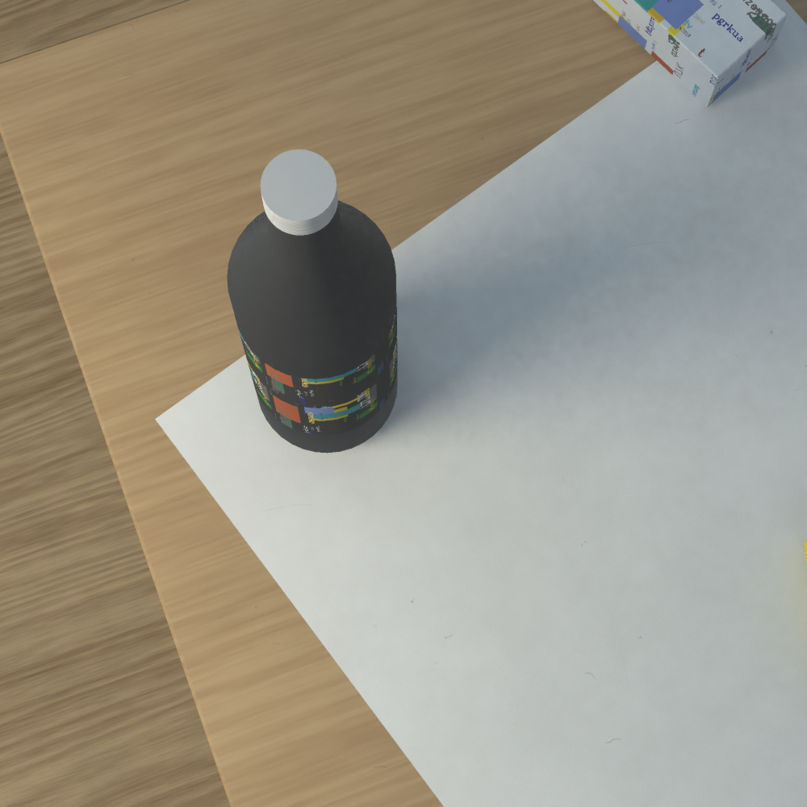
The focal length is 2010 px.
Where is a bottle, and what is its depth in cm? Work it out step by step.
Position in the image: (315, 308)
Opposite edges: (237, 321), (396, 279)
Size in pixels = √((396 - 237)² + (321 - 279)²) = 164 px
Actual size ≈ 7.3 cm
Distance from the camera = focal length · actual size / size in pixels = 2010 · 7.3 / 164 = 89.5 cm
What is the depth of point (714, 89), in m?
1.099
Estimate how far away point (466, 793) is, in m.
1.028
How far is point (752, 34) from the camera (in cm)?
108.9
